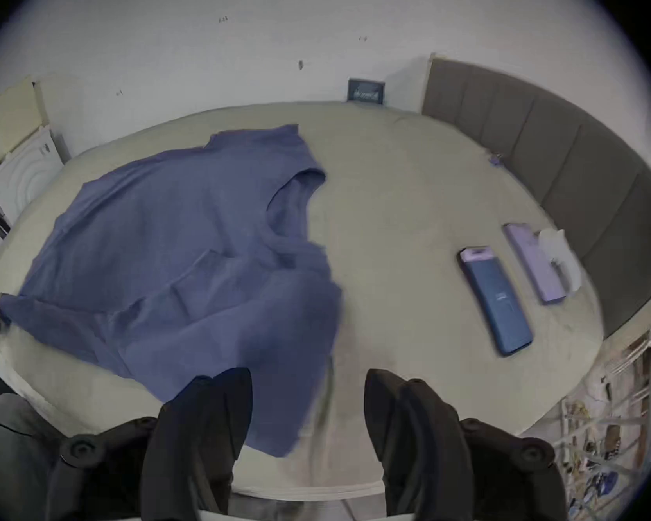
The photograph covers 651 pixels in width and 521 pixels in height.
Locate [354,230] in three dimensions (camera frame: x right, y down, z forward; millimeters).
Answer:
(37, -38, 275)

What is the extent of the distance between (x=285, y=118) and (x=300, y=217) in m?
0.53

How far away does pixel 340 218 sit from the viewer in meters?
0.29

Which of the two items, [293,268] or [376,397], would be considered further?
[293,268]

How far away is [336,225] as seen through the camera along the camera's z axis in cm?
27.9

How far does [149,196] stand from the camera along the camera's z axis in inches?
11.78

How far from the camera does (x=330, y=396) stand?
6.15 inches

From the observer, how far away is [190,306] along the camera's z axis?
0.21 metres

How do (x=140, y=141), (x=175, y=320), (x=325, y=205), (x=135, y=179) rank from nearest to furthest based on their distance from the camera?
(x=175, y=320), (x=325, y=205), (x=135, y=179), (x=140, y=141)

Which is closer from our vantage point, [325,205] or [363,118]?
[325,205]

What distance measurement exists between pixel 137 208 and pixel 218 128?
0.42 meters

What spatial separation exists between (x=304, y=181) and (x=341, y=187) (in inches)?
2.31

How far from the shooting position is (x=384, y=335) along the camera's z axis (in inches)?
7.63

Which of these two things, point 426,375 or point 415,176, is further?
point 415,176

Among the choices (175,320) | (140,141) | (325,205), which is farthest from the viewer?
(140,141)

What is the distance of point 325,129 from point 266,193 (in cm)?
34.5

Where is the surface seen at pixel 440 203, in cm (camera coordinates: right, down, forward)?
(18.9, -9.4, 33.0)

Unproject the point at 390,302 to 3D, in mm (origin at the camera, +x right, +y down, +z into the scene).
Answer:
(66, 42, 216)

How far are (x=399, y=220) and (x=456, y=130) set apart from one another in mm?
636

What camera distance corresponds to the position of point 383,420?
0.275 feet

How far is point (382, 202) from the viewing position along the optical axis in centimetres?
31.8

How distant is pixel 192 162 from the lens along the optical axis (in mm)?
361

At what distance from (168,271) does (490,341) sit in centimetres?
37.2
